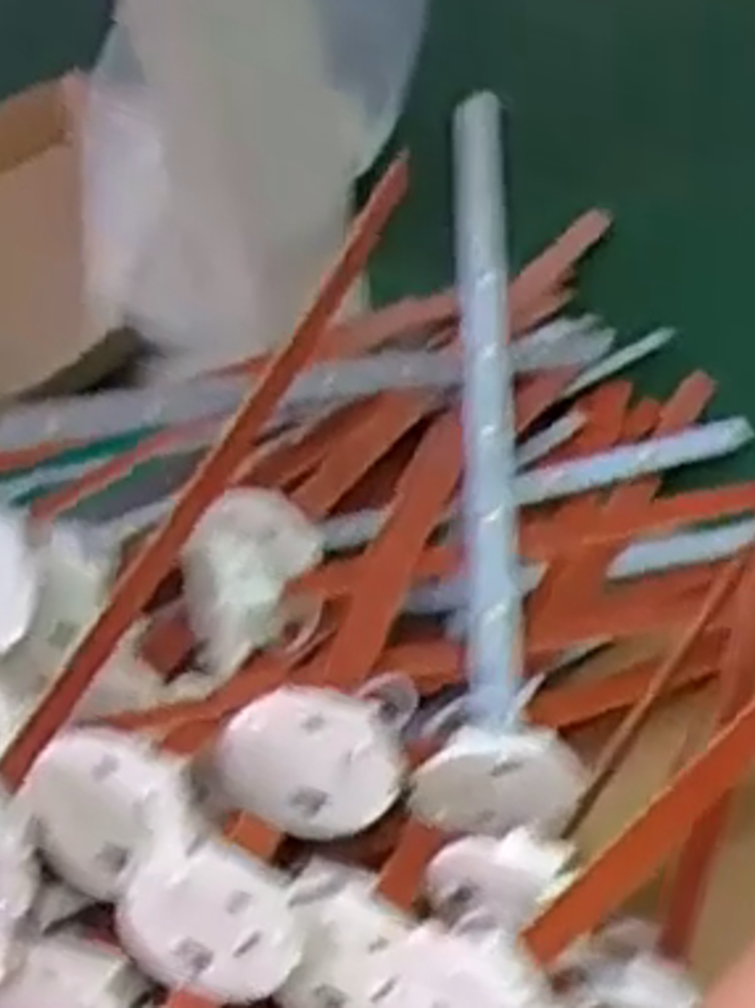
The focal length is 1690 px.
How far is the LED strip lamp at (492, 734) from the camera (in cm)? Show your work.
Edges: (497, 99), (450, 836)
Real size ≈ 21.2 cm
Size in pixels = sqrt((497 - 450)^2 + (836 - 99)^2) = 738 px
Depth = focal length * real size / size in pixels = 1690 * 21.2 / 738 = 48.5 cm
